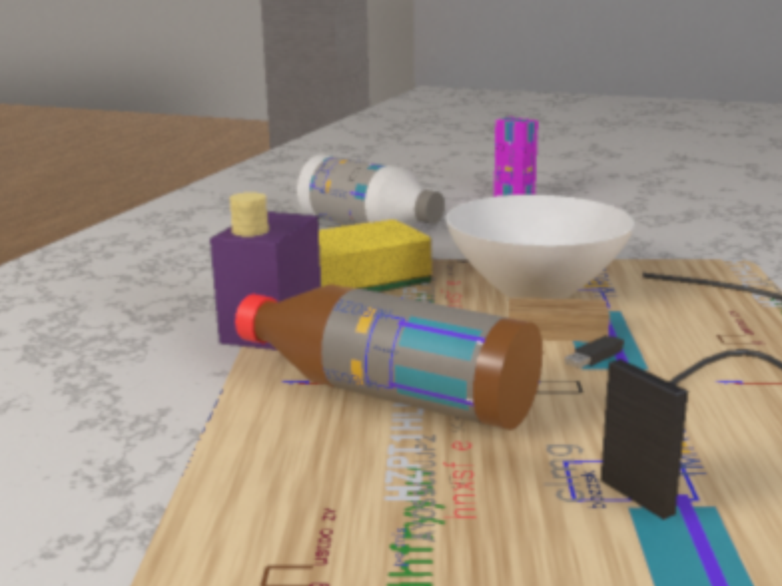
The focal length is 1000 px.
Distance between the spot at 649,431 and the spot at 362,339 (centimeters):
18.0
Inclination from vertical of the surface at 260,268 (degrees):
0
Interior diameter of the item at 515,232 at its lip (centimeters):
14.1
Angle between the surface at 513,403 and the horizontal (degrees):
90
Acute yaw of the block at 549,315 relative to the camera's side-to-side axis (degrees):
7
